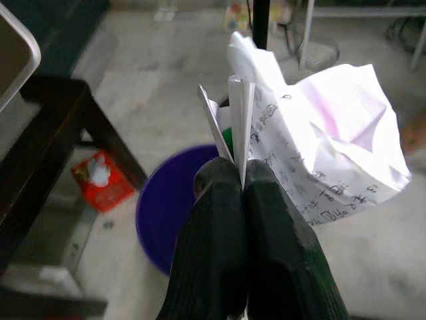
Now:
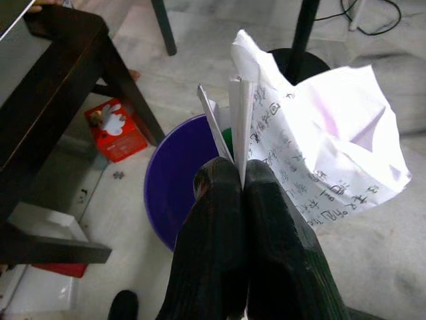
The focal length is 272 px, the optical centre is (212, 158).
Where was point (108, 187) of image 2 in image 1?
[99, 237]
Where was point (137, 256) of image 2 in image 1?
[134, 303]
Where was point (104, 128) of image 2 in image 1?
[91, 181]
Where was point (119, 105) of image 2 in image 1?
[103, 158]
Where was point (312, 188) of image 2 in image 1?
moved
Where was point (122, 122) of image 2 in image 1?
[108, 173]
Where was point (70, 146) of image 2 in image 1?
[58, 203]
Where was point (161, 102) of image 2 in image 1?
[142, 150]
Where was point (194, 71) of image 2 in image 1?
[169, 119]
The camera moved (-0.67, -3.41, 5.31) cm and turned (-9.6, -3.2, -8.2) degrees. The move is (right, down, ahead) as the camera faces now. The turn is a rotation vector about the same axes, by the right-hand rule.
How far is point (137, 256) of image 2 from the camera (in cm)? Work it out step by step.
Match in image 1: (134, 303)
Lens distortion: small
Corrected for the turn = (134, 303) rotated by (9.6, 3.2, 8.2) degrees = (140, 237)
Shift in y = 237 - 256 = -19 px
Pixels from centre = 237 - 158 = 79 px
Depth = (focal length * move down - pixels from centre * move ahead) / shift = (272 * (-3.41) - 79 * 5.31) / (-19) = (-927.52 - 419.49) / (-19) = -1347.01 / (-19) = 70.9 cm
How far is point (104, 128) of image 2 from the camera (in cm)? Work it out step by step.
Match in image 1: (91, 181)
Lens distortion: small
Corrected for the turn = (91, 181) rotated by (9.6, 3.2, 8.2) degrees = (109, 119)
Shift in y = 119 - 128 = -9 px, too small to triangulate
Estimated depth: about 72.5 cm
